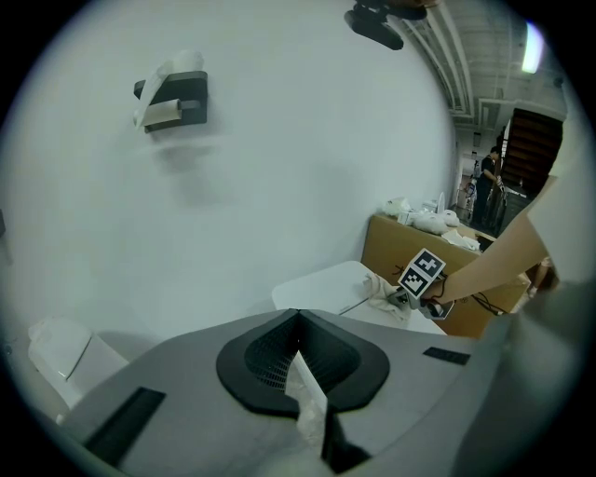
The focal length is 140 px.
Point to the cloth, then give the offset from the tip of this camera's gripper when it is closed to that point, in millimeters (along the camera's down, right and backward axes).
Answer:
(381, 296), offset (130, 254, -274)

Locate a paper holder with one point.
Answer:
(172, 94)

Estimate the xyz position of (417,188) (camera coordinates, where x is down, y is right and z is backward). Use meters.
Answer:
(-0.433, 1.050, -0.972)

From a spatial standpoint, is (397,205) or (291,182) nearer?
(291,182)

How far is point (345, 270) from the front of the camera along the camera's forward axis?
0.540 meters

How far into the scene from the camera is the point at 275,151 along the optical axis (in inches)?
15.68

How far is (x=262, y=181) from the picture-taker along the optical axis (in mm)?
415

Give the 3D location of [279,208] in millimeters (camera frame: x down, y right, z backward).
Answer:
(-103, -61, -475)

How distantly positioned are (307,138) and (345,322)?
1.740 ft

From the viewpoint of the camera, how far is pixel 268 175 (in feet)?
1.370

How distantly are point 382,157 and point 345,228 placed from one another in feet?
1.462

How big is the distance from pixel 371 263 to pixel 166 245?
96.5 centimetres

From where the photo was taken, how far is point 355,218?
26.89 inches

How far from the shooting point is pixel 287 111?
0.361 m

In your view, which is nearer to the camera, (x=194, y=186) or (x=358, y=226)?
(x=194, y=186)

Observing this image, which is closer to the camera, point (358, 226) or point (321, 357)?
point (321, 357)

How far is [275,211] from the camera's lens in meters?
0.473

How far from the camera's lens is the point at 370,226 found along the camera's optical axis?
29.67 inches

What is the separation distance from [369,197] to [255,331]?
779mm
